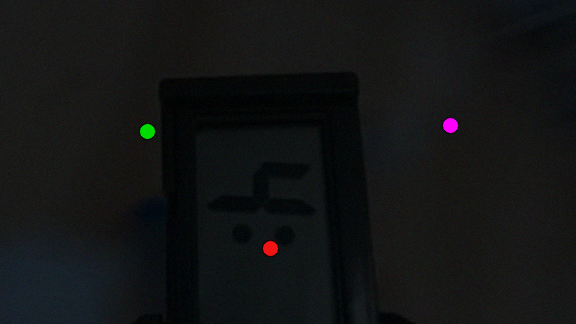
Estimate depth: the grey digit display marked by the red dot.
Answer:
roughly 100 mm
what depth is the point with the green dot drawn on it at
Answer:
roughly 308 mm
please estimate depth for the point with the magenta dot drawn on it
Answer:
roughly 485 mm
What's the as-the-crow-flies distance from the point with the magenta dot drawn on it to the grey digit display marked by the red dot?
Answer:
roughly 405 mm
